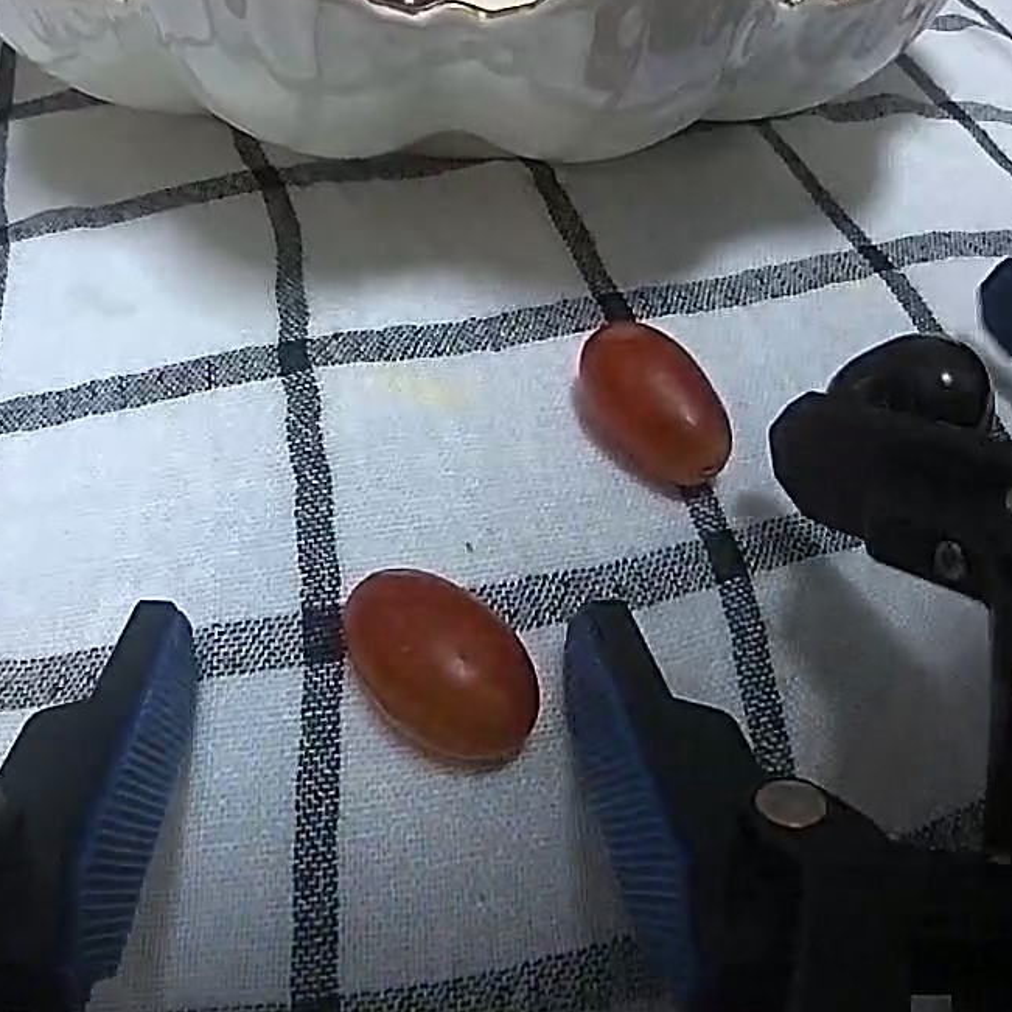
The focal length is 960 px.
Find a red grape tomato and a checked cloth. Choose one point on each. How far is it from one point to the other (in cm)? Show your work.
Red grape tomato: pixel (440, 684), depth ≈ 11.2 cm
Checked cloth: pixel (111, 316), depth ≈ 17.9 cm
Offset across the image ≈ 7.7 cm
Depth offset = 17.9 - 11.2 = 6.7 cm
Straight-line distance = sqrt(offset across the image^2 + depth offset^2) = sqrt(7.7^2 + 6.7^2) = 10.2 cm
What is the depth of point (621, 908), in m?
0.103
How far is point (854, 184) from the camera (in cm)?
19.2
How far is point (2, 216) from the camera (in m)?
0.200
